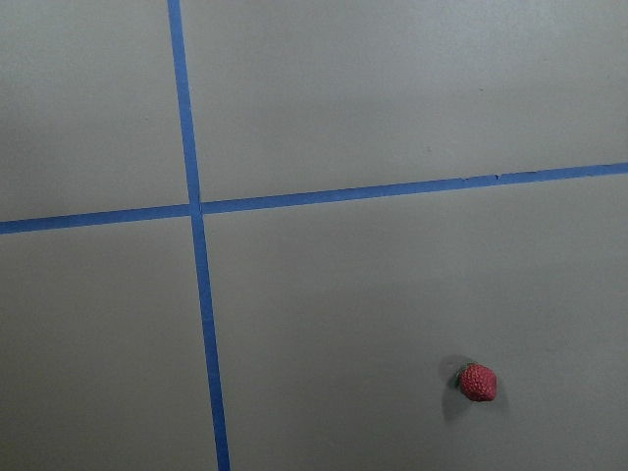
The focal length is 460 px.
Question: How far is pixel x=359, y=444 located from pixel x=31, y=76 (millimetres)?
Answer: Best guess: 416 mm.

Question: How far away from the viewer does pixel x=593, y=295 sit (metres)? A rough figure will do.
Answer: 0.42 m.

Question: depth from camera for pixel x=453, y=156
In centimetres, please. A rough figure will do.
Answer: I'd estimate 41 cm.

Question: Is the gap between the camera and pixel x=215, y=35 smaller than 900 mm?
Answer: Yep

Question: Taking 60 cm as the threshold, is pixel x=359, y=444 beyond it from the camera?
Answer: Nope

